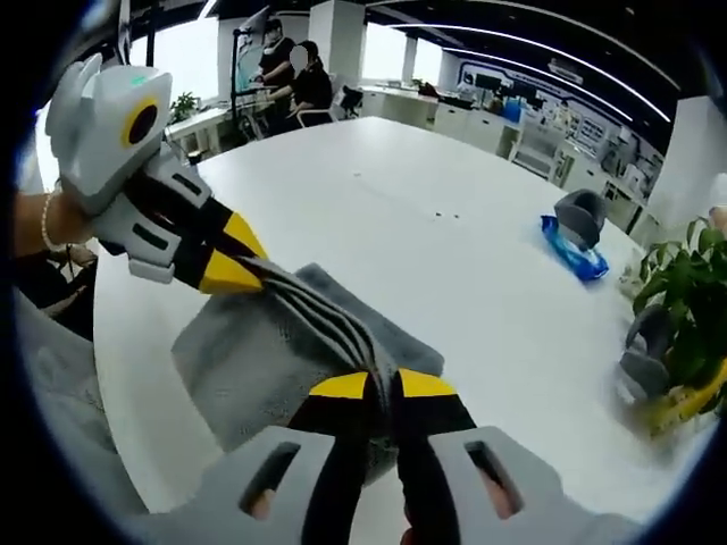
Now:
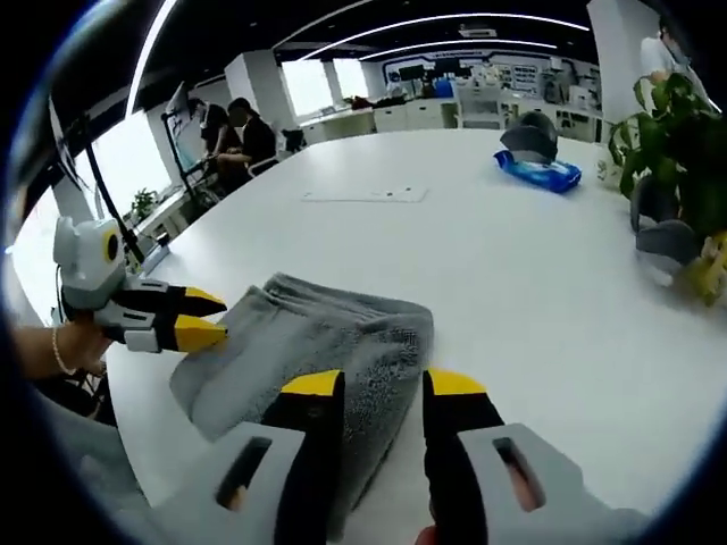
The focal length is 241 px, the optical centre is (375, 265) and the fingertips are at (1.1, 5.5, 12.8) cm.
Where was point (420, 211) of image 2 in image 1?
[454, 244]
